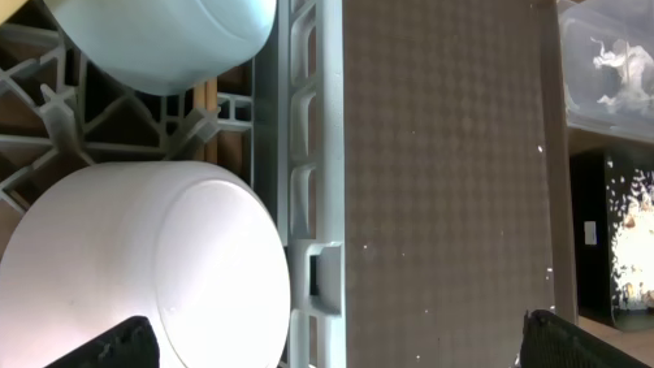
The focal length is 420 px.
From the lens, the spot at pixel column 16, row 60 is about 21.6 centimetres away.
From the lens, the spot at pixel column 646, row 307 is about 48.0 centimetres away.
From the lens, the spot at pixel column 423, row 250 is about 33.2 centimetres away.
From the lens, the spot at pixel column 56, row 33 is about 21.6 centimetres away.
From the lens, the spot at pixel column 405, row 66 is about 34.1 centimetres away.
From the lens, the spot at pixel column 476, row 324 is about 35.3 centimetres away.
